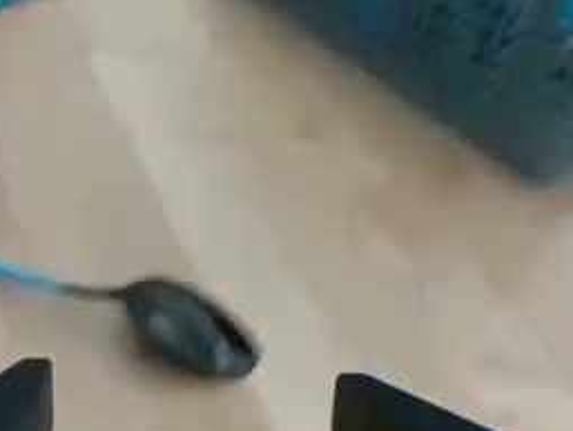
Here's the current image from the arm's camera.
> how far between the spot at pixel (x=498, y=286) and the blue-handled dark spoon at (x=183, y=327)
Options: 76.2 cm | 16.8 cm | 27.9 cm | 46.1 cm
16.8 cm
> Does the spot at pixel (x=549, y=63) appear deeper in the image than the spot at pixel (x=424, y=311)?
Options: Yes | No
Yes
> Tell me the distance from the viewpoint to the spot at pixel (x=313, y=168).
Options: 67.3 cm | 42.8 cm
42.8 cm
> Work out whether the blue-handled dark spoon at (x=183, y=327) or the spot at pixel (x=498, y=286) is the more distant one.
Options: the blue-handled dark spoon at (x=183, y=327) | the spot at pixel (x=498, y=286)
the spot at pixel (x=498, y=286)
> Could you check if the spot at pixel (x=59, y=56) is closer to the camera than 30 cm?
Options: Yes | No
No
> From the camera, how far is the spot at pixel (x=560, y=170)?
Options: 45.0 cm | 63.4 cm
45.0 cm
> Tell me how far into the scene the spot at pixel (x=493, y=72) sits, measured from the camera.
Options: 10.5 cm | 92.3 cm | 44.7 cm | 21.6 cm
44.7 cm
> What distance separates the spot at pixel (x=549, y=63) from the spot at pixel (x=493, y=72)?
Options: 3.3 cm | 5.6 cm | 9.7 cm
3.3 cm
